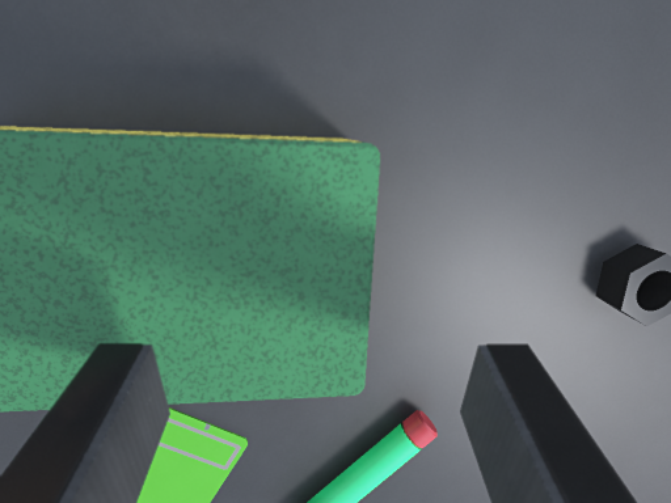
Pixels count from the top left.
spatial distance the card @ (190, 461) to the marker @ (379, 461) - 8 cm
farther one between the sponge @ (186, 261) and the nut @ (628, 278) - The nut
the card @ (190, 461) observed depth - 16 cm
